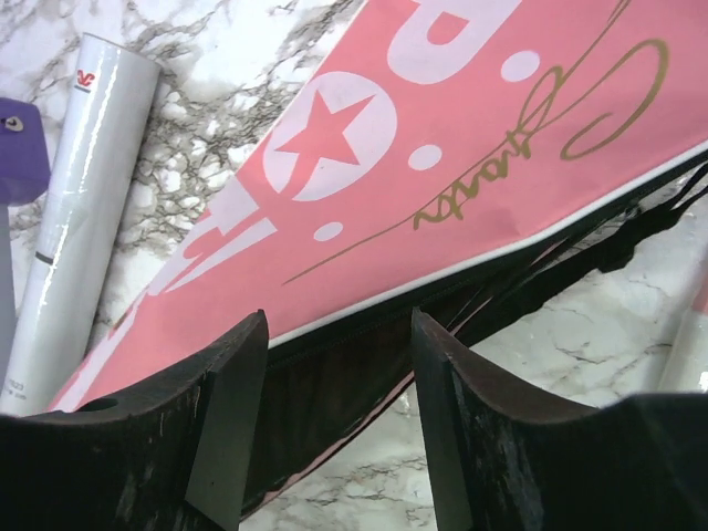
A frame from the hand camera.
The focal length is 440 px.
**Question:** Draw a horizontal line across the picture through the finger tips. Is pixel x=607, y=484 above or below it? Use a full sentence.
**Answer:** Pixel x=607, y=484 appears below the finger tips in the picture.

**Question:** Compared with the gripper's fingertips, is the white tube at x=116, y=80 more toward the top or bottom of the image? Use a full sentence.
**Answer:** The white tube at x=116, y=80 is nearer the top of the image than the gripper's fingertips.

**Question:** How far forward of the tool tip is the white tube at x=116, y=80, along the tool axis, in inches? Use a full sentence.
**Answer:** Ignoring sideways offset, the white tube at x=116, y=80 is ahead of the fingertips along the gripper's pointing direction by 11 in.

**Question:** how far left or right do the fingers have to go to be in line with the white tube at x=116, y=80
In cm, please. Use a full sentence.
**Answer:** The sideways correction needed to align the end effector with the white tube at x=116, y=80 is 20 cm left.

